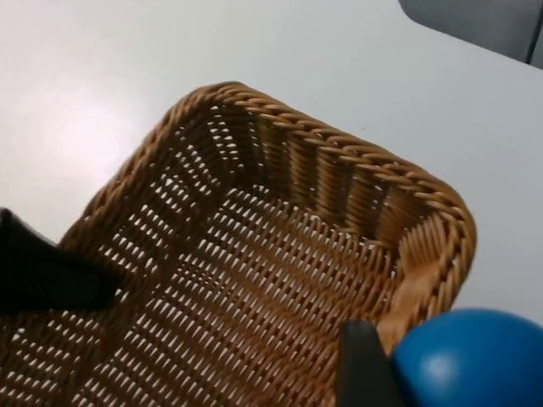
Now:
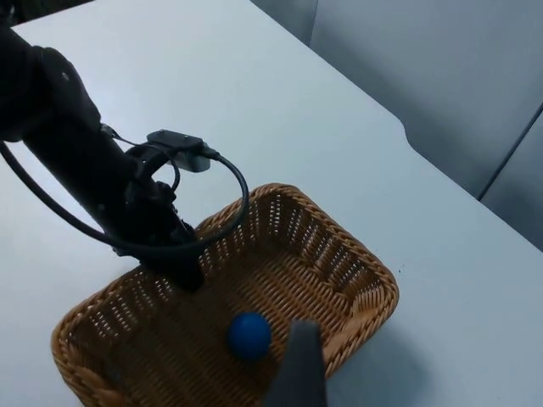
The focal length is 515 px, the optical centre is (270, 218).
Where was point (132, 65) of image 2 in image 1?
[54, 52]
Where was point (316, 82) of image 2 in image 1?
out of view
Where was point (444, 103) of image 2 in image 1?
out of view
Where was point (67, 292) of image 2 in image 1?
hidden
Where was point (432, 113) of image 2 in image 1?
out of view
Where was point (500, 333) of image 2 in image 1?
out of view
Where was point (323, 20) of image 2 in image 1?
out of view
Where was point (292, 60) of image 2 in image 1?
out of view
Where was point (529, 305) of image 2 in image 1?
out of view
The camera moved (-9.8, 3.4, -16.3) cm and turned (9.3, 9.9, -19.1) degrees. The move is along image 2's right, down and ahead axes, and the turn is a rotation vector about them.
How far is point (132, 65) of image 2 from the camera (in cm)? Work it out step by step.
Same point in image 1: (54, 52)
Lens distortion: small
With the camera's turn undone = (54, 52) rotated by (-9.3, -9.9, 19.1) degrees = (13, 52)
Parallax in x = 13 - 132 = -119 px
Pixels from centre = 13 - 270 = -257 px
Depth = (focal length * move right - pixels from centre * move ahead) / parallax = (515 * (-9.8) - (-257) * (-16.3)) / (-119) = (-5047 - 4189.1) / (-119) = -9236.1 / (-119) = 77.6 cm
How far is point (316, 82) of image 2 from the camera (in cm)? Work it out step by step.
Same point in image 1: out of view, so can't triangulate
Depth: about 80.4 cm
